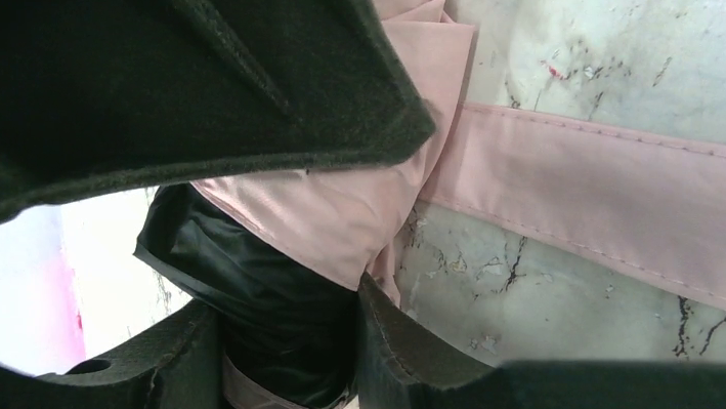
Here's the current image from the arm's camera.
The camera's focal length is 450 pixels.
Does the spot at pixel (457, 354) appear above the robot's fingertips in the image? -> No.
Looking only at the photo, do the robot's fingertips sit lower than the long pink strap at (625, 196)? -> Yes.
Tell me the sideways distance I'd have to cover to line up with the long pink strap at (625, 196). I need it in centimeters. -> Right 7.3 centimeters.
